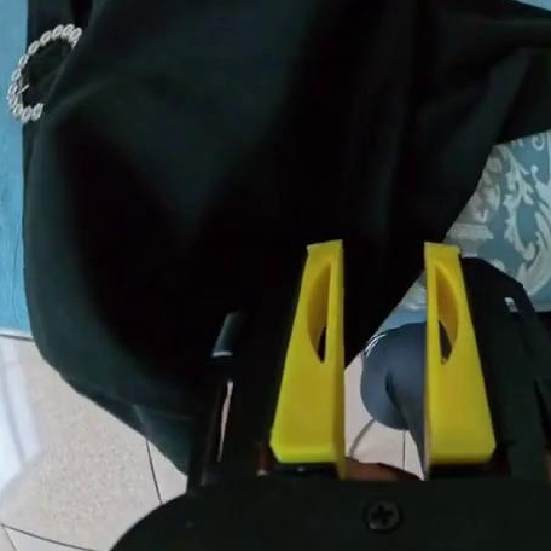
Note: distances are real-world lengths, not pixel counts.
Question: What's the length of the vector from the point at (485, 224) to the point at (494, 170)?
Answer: 63 mm

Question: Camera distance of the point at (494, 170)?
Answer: 287 mm

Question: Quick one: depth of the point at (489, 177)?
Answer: 286 mm

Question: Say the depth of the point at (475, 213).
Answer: 282 mm

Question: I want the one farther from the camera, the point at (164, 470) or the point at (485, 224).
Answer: the point at (164, 470)

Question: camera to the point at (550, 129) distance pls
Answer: 298 mm

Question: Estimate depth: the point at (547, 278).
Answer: 292 mm

